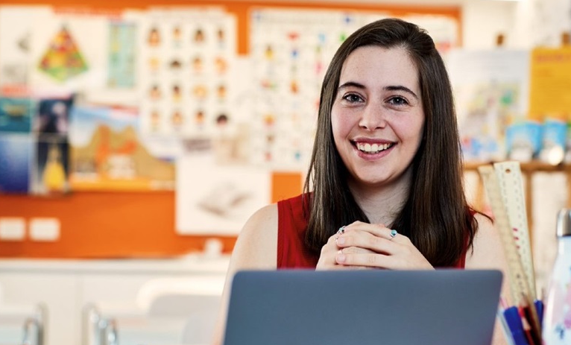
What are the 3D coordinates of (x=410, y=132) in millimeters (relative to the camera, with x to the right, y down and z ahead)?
(252, -81, 1783)

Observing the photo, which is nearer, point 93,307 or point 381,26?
point 381,26

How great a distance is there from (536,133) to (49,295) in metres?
2.72

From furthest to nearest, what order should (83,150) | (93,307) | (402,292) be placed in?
(83,150) → (93,307) → (402,292)

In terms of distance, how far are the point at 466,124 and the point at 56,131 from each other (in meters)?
2.51

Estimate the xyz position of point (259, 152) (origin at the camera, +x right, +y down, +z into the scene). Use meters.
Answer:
(-0.17, -0.13, 5.58)

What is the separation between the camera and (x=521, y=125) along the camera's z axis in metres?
4.17

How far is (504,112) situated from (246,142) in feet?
5.85

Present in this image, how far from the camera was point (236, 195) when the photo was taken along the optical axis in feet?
18.0

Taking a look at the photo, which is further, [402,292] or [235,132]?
[235,132]

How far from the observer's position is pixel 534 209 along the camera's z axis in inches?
190

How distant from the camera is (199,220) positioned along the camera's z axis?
5.41m

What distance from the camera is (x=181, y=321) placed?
2.89 metres

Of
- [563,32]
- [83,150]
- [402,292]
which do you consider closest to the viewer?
[402,292]

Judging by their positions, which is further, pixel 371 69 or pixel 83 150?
pixel 83 150

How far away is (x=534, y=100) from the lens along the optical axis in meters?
4.30

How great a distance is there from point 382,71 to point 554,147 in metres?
2.51

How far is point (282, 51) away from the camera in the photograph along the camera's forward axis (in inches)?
221

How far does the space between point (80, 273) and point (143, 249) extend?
60cm

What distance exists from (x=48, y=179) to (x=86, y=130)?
1.24ft

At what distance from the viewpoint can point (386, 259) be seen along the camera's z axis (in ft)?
4.66

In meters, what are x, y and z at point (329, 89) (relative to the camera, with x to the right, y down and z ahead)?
(0.10, -0.18, 1.89)

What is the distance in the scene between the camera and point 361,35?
184 centimetres
